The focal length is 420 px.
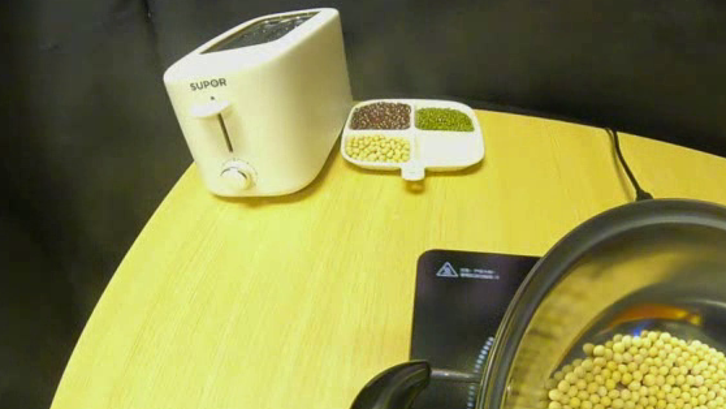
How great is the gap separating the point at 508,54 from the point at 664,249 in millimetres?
382

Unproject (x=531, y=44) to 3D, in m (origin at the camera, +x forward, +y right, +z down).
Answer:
(0.440, 0.189, -0.227)

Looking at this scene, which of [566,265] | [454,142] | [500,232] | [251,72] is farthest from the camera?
[454,142]

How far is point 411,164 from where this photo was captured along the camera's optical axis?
40.3 cm

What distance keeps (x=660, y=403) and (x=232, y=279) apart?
0.31 m

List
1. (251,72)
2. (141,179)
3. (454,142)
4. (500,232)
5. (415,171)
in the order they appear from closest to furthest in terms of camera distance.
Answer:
(251,72) → (500,232) → (415,171) → (454,142) → (141,179)

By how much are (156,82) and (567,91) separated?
0.54 metres

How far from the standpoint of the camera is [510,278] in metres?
0.24

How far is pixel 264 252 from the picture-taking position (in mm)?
343

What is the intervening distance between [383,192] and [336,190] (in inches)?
1.77

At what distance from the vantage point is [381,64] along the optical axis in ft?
1.67

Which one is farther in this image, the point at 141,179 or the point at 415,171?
the point at 141,179

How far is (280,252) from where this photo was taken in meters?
0.34

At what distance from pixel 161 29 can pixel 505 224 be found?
521 mm

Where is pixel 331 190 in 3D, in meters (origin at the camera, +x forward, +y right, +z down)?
(0.403, -0.031, -0.016)

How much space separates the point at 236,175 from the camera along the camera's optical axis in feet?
1.17

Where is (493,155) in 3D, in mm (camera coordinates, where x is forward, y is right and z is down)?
(441, 141, -65)

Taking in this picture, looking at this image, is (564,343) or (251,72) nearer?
(564,343)

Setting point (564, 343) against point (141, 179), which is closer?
point (564, 343)

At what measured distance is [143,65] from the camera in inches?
19.08

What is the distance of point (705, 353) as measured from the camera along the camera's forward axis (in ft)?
0.51

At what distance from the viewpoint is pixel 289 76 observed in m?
0.32

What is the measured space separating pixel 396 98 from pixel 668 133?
0.38 metres
